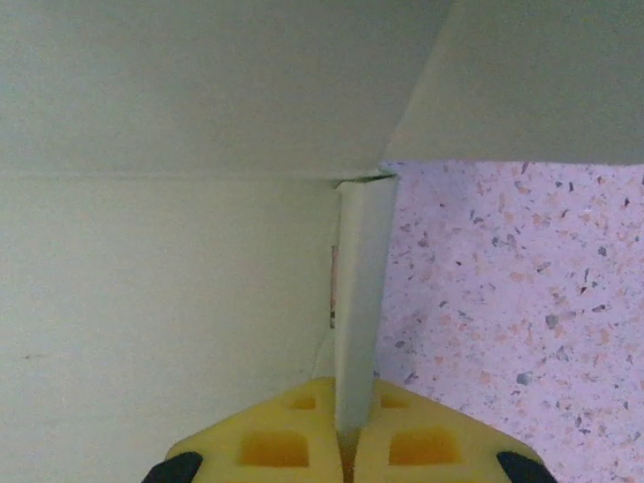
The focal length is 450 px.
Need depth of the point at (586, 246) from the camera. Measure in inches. 4.5 inches
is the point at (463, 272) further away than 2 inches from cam yes
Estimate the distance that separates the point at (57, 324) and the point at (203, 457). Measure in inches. 2.3 inches
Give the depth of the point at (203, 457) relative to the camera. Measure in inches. 2.5 inches
